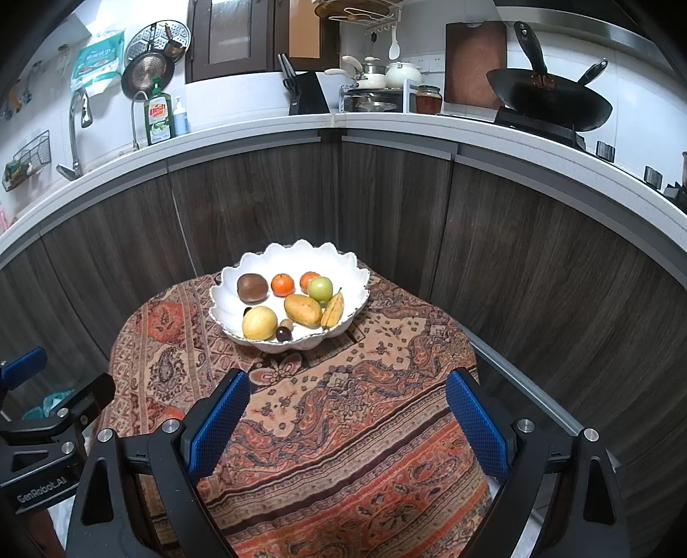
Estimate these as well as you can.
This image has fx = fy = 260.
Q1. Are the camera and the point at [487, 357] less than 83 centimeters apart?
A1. yes

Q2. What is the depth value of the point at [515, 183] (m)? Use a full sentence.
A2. The estimated depth of the point at [515, 183] from the camera is 0.311 meters.

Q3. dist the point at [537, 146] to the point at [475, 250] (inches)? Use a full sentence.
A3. The segment joining the point at [537, 146] and the point at [475, 250] has a length of 8.6 inches.

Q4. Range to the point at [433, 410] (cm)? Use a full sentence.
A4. Seen from the camera, the point at [433, 410] lies at a depth of 32.4 centimeters.

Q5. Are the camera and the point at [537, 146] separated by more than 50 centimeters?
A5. no

